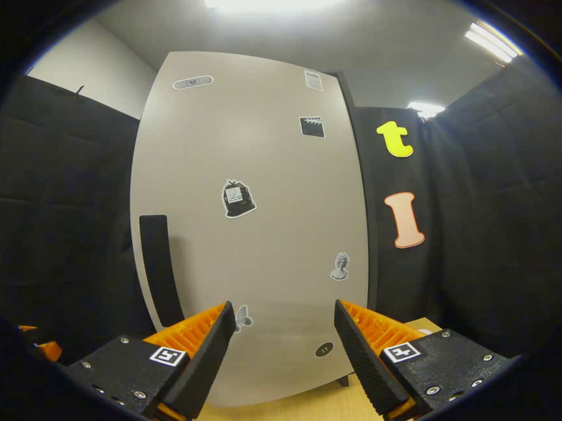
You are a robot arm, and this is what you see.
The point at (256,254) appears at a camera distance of 262 mm.
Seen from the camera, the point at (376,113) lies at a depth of 1074 mm.
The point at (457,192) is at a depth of 753 mm.
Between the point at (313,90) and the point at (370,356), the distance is 422 mm.
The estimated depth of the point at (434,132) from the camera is 907 mm.
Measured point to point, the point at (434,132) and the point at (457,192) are 458 mm apart.
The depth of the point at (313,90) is 326 mm.
